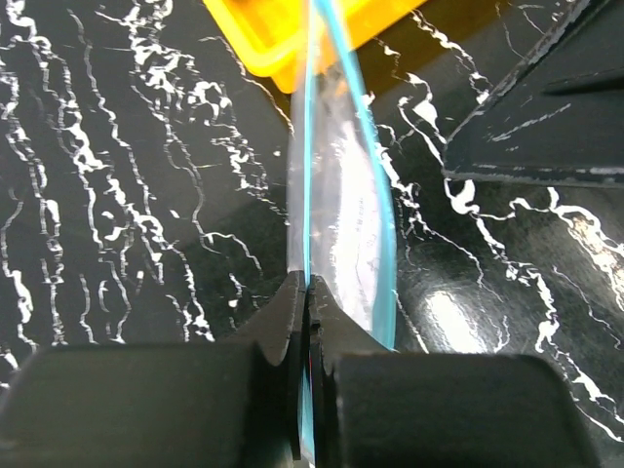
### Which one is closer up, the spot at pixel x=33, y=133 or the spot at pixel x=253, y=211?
The spot at pixel x=253, y=211

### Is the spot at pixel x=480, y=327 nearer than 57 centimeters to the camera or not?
Yes

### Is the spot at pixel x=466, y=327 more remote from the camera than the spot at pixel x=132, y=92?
No

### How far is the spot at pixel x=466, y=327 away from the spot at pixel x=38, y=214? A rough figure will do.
39 centimeters

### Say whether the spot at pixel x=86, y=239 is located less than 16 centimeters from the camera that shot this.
No

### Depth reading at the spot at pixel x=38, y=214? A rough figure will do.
36 centimeters

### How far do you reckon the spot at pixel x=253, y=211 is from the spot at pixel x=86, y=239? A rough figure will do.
16 centimeters

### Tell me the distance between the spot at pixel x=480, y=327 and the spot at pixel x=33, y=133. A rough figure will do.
45 centimeters

